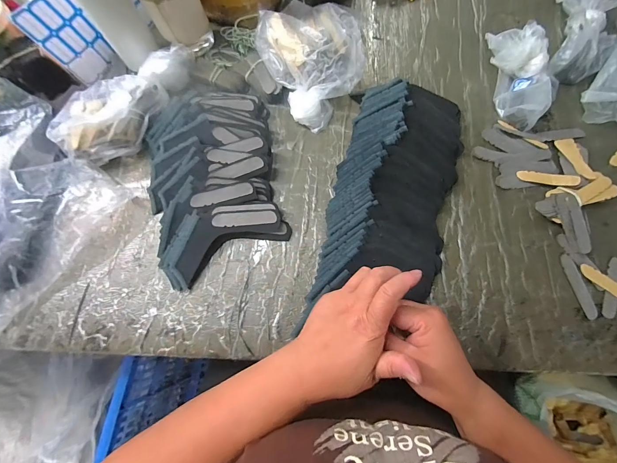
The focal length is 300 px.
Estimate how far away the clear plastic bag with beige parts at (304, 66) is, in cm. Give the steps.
Edge pixels: (314, 6), (314, 132)
Physical size ≈ 20.8 cm
Apparent size = 132 − 6 = 126 px
Distance = focal length × physical size ÷ apparent size = 300 × 20.8 ÷ 126 = 49.5 cm
